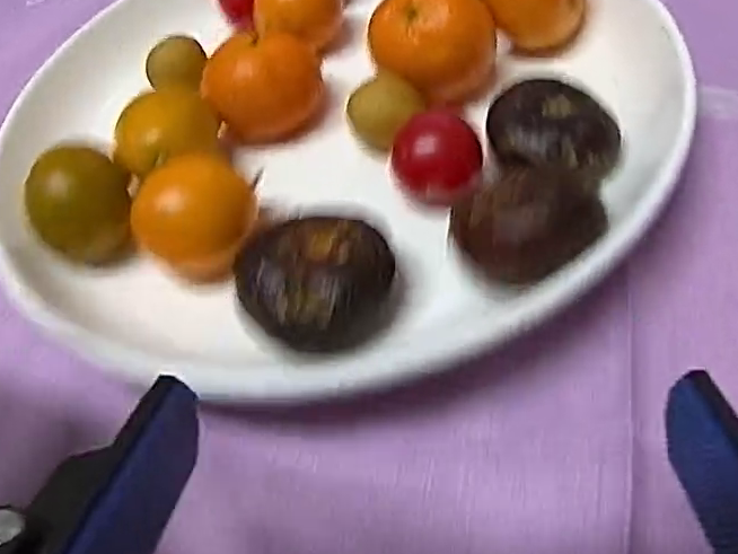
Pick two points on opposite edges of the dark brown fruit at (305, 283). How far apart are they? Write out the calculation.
Physical size ≈ 4.2 cm
Edge pixels: (235, 283), (395, 283)
Apparent size = 395 - 235 = 160 px
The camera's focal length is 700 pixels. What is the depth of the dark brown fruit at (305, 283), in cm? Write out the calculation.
Distance from the camera = focal length * physical size / apparent size = 700 * 4.2 / 160 = 18.4 cm
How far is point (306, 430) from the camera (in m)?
0.175
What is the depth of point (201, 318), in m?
0.197
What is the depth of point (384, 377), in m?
0.149
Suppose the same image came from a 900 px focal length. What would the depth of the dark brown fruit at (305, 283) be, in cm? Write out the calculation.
Distance from the camera = focal length * physical size / apparent size = 900 * 4.2 / 160 = 23.6 cm
